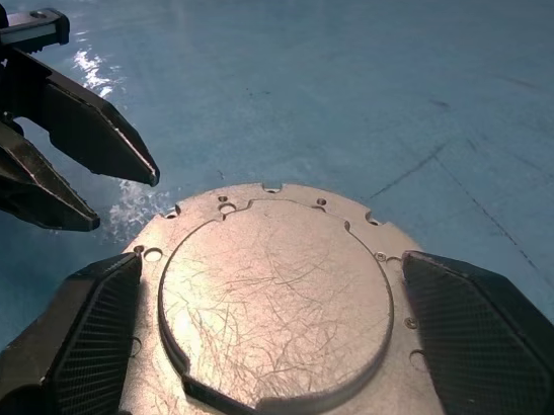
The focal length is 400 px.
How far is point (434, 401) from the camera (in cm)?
8.0
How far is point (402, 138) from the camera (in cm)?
21.9
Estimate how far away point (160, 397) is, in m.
0.081
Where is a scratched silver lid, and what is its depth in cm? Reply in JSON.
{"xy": [278, 349], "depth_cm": 8.2}
